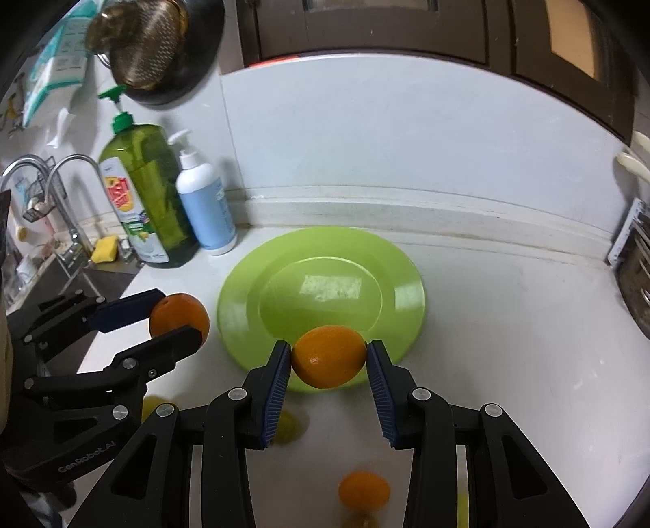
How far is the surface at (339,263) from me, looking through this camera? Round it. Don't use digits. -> Twelve inches
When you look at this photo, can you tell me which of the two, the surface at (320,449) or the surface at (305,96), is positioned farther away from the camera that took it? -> The surface at (305,96)
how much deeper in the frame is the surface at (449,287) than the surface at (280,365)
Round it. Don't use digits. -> Seven inches
